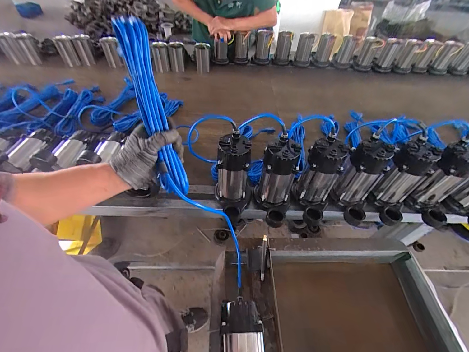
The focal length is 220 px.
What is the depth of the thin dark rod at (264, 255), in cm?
59.7
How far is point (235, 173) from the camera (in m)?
0.60
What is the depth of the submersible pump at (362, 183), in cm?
65.7
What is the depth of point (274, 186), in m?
0.59
